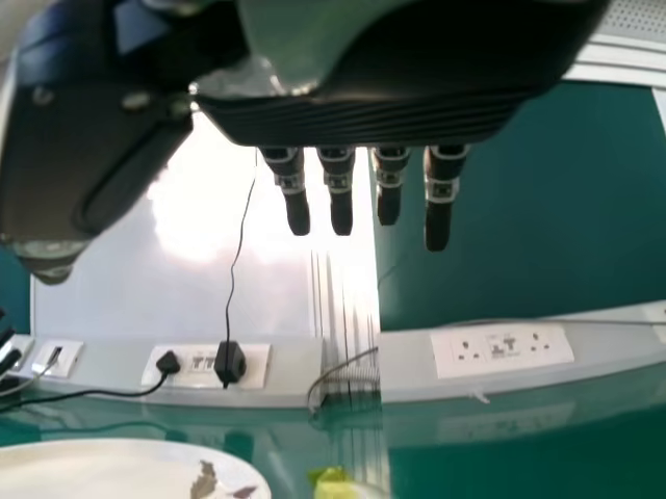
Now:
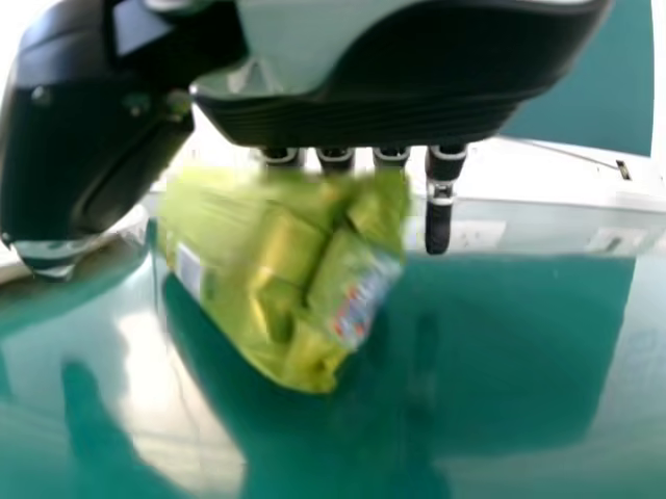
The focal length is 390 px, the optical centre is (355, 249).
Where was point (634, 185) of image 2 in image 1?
out of view
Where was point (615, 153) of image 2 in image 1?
[663, 304]
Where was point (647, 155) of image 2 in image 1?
out of view
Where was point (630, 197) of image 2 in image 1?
out of view
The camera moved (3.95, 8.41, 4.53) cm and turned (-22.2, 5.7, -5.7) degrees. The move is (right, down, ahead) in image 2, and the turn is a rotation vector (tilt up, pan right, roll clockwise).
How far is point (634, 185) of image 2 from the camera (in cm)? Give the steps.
Match in image 1: out of view, so can't triangulate
Depth ~ 54.9 cm
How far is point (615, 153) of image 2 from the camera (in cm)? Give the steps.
Match in image 1: (663, 304)
Lens distortion: too large to triangulate
Depth ~ 58.7 cm
